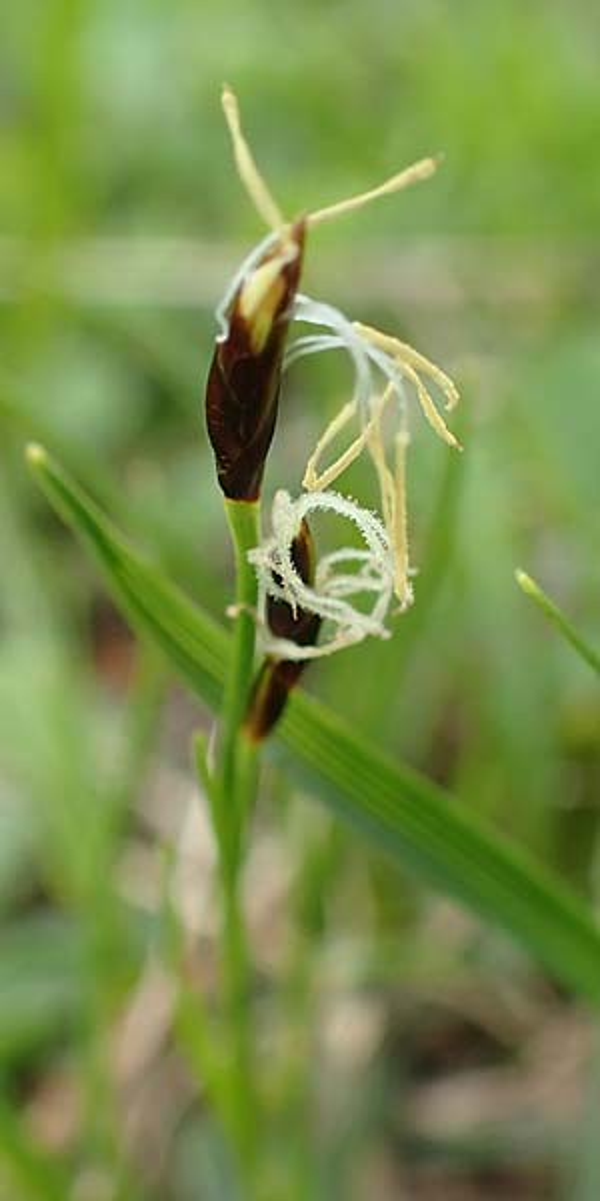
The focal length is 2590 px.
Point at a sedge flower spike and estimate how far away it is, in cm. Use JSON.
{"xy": [375, 419], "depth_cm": 8.7}
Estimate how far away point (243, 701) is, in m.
0.10
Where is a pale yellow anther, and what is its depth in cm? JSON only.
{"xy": [393, 495], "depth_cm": 8.8}
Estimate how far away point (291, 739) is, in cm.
10.5
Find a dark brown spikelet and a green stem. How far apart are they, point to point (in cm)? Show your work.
Dark brown spikelet: pixel (253, 367), depth ≈ 8.8 cm
Green stem: pixel (229, 837), depth ≈ 10.5 cm
Difference across the image ≈ 1.8 cm
Depth difference = 10.5 − 8.8 = 1.7 cm
Distance = √(difference across the image² + depth difference²) = √(1.8² + 1.7²) = 2.5 cm
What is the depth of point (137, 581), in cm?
10.2
